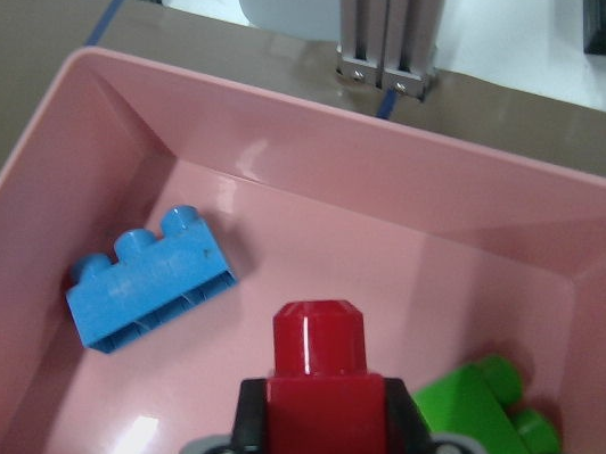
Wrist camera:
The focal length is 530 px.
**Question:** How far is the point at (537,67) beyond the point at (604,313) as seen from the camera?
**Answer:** About 21.0 cm further away.

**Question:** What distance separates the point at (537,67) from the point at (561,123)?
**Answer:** Just about 15.6 cm.

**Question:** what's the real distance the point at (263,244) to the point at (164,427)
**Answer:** I'd say 12.9 cm.

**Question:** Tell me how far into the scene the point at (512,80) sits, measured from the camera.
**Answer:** I'd estimate 49.8 cm.

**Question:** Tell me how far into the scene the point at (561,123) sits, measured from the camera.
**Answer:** Maybe 37.2 cm.

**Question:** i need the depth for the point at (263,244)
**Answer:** Depth: 35.4 cm.

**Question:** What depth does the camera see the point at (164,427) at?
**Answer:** About 31.7 cm from the camera.

